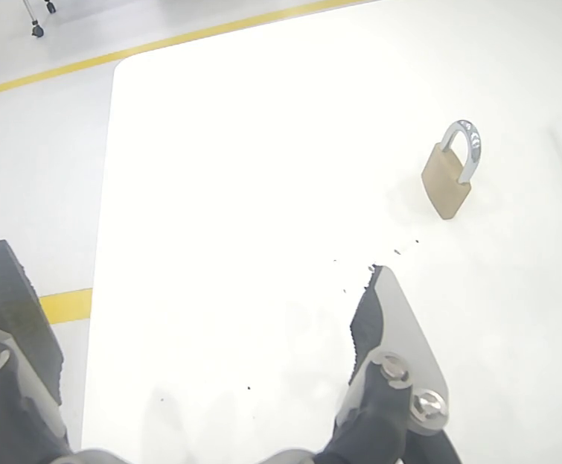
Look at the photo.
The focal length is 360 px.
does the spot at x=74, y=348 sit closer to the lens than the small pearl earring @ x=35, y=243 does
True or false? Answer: The camera can't see the small pearl earring from here.
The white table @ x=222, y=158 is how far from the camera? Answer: 0.324 m
